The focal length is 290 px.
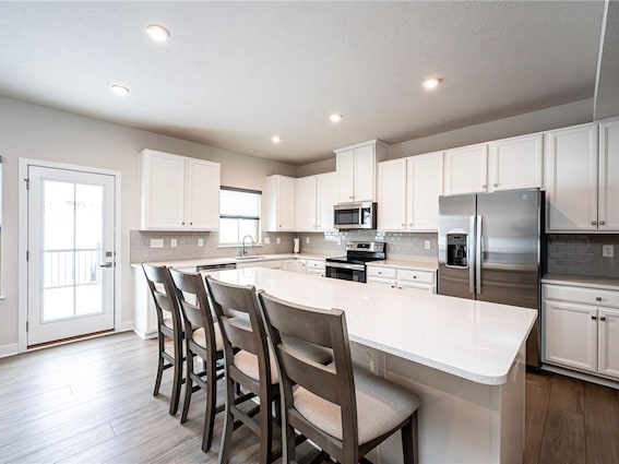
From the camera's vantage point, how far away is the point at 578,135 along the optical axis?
2.76 m

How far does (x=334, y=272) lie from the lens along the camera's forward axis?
4365 millimetres

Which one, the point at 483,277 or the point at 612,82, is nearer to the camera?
the point at 612,82

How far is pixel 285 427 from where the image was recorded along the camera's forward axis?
1218 millimetres

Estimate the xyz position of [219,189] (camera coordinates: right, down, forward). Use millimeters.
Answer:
(-1409, -669, 4563)

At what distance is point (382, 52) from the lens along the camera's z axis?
2.21m

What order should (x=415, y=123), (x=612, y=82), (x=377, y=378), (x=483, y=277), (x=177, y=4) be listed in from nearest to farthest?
(x=377, y=378)
(x=177, y=4)
(x=612, y=82)
(x=483, y=277)
(x=415, y=123)

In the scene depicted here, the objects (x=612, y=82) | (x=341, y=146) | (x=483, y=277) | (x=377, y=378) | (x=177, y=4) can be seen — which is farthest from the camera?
(x=341, y=146)

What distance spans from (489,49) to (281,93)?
1.76 metres

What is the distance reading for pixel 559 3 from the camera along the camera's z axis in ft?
5.73

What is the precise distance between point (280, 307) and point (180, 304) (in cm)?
111

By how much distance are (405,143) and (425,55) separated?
2.23 m

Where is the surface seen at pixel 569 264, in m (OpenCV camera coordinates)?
(2.70, 0.34, 3.07)

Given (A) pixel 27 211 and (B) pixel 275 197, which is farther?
(B) pixel 275 197

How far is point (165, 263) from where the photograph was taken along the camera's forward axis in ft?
12.5

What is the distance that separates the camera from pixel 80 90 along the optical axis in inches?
110

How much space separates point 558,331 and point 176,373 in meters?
3.29

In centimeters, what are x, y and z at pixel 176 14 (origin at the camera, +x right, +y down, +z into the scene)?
(-83, -136, 181)

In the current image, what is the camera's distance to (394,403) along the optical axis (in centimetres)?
118

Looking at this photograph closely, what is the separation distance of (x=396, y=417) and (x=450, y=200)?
104 inches

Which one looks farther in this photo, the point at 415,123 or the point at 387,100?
the point at 415,123

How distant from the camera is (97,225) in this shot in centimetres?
358

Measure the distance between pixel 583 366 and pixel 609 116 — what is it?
2.21 meters
